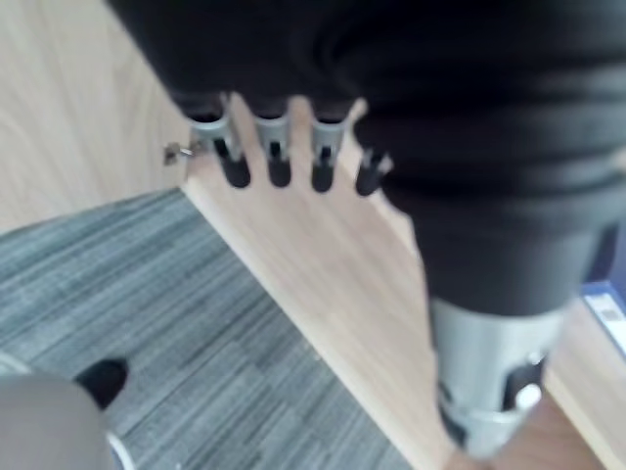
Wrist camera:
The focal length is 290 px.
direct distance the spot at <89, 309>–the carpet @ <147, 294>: 8.5 centimetres
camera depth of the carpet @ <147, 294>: 53.6 centimetres
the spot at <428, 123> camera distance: 4.2 centimetres
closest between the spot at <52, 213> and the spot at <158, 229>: the spot at <52, 213>
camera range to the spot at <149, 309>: 53.2 centimetres
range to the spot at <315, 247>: 64.8 centimetres
